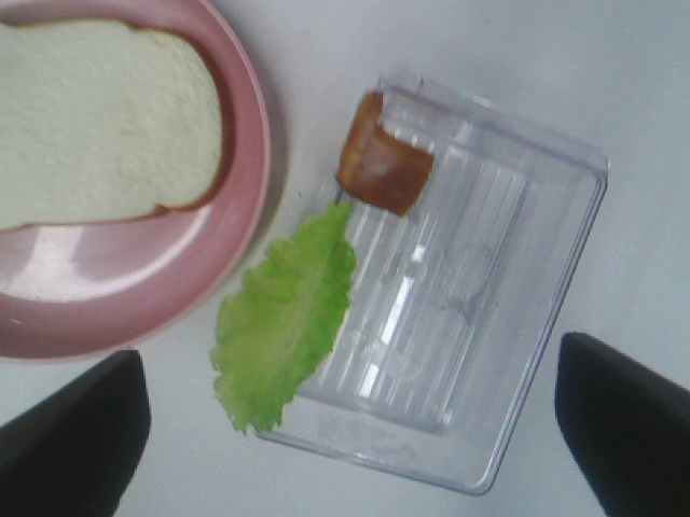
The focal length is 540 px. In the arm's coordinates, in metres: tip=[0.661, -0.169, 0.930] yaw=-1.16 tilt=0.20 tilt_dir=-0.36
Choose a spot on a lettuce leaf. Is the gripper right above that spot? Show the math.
Lettuce leaf: at (276, 329)
Going straight down, the gripper lands at: (301, 253)
Error right in the picture: about -0.011 m
Error up in the picture: about -0.036 m
Picture right, in the arm's axes = (cos(yaw), sin(yaw)) = (cos(-1.16), sin(-1.16)) = (0.399, -0.917)
Picture up, in the arm's axes = (-sin(yaw), cos(yaw)) = (0.917, 0.399)
Move = error right * picture right + error up * picture up = -0.011 * (0.399, -0.917) + (-0.036) * (0.917, 0.399) = (-0.037, -0.004) m
Goal = tip + move = (0.661, -0.169) + (-0.037, -0.004) = (0.624, -0.173) m
Distance to move = sqrt((-0.037)^2 + (-0.004)^2) = 0.037 m
Lined up (within 0.02 m)? 0.037 >= 0.02, so no
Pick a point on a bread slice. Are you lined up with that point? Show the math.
Bread slice: at (111, 126)
Going straight down, the gripper lands at: (301, 253)
Error right in the picture: about -0.086 m
Error up in the picture: about 0.051 m
Picture right, in the arm's axes = (cos(yaw), sin(yaw)) = (cos(-1.16), sin(-1.16)) = (0.399, -0.917)
Picture up, in the arm's axes = (-sin(yaw), cos(yaw)) = (0.917, 0.399)
Move = error right * picture right + error up * picture up = -0.086 * (0.399, -0.917) + 0.051 * (0.917, 0.399) = (0.012, 0.099) m
Goal = tip + move = (0.661, -0.169) + (0.012, 0.099) = (0.673, -0.070) m
Distance to move = sqrt(0.012^2 + 0.099^2) = 0.100 m
Lined up (within 0.02 m)? 0.100 >= 0.02, so no
